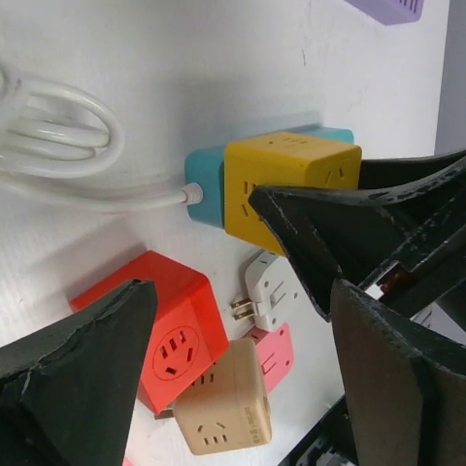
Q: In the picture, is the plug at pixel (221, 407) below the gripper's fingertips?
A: Yep
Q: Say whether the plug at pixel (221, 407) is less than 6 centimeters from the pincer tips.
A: Nope
